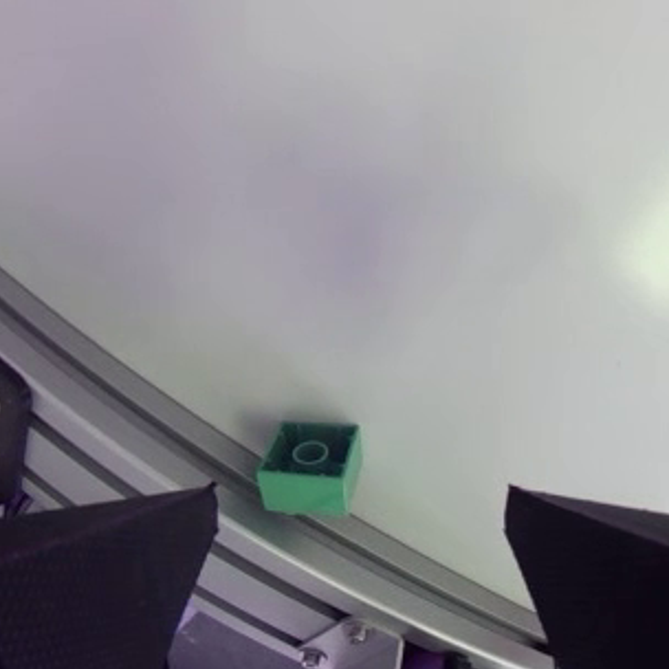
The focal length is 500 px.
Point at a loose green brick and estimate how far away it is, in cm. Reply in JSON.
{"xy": [311, 467], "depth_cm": 17.5}
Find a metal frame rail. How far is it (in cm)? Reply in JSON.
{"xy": [124, 476], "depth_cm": 17.1}
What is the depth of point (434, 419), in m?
0.183
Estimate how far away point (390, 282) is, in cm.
16.0
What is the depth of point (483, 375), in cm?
17.1
